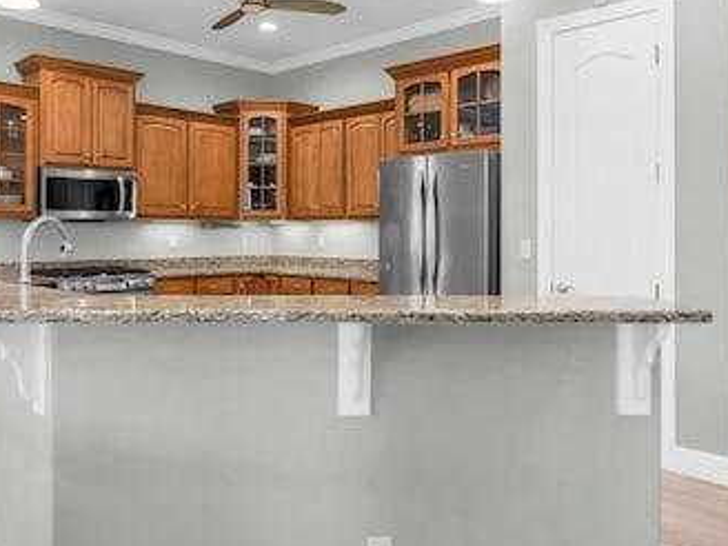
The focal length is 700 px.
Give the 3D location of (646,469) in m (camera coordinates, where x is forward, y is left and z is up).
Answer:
(1.99, -0.78, -0.53)

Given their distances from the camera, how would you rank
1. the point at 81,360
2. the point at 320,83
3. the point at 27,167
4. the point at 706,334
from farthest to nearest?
1. the point at 320,83
2. the point at 27,167
3. the point at 706,334
4. the point at 81,360

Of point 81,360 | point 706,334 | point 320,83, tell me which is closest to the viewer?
point 81,360

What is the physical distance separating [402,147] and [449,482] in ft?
11.6

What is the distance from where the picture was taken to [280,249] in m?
6.94

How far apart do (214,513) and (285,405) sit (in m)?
0.35

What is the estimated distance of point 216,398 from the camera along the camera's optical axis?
1.94m

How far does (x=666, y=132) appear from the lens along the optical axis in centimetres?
348

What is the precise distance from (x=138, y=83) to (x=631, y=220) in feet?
13.9

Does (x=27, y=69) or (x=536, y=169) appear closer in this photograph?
(x=536, y=169)

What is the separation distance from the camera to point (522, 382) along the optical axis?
6.42 feet

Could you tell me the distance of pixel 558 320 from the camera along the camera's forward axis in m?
1.67

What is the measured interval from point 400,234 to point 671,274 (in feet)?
5.75

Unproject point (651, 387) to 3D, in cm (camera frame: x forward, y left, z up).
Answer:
(195, -78, -31)

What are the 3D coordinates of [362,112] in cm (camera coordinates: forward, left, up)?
(570, 1, 134)

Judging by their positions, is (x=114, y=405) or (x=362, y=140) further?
(x=362, y=140)

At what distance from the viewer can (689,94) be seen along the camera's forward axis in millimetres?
3406

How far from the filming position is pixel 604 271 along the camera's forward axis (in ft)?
12.3

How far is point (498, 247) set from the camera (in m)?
4.26

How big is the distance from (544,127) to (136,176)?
131 inches

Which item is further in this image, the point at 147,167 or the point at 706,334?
the point at 147,167

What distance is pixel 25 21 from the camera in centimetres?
519

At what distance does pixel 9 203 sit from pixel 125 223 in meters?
1.14
